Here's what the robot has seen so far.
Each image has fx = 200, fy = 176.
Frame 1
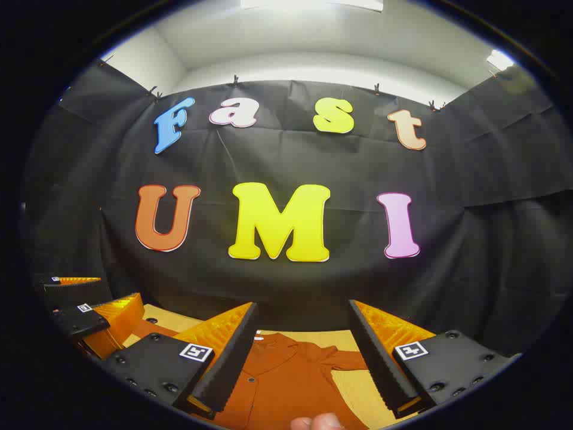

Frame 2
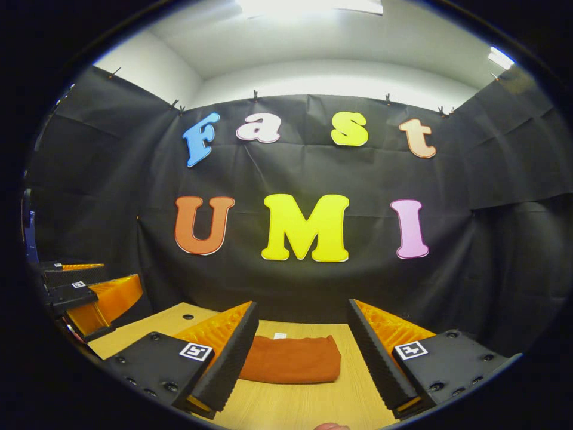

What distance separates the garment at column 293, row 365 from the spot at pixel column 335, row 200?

67.3 cm

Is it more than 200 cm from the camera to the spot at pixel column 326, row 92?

No

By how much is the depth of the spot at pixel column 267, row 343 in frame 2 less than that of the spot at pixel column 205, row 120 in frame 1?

21.9 cm

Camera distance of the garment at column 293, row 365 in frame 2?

39.9 cm

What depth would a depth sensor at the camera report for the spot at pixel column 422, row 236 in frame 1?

68.2 cm

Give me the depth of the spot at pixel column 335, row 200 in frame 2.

71.5 cm

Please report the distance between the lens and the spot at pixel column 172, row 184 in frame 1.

69.9 cm

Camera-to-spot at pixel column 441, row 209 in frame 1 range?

70.2 cm

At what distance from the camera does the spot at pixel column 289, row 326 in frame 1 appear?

64.5 cm

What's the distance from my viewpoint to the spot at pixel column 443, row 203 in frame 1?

70.9 cm

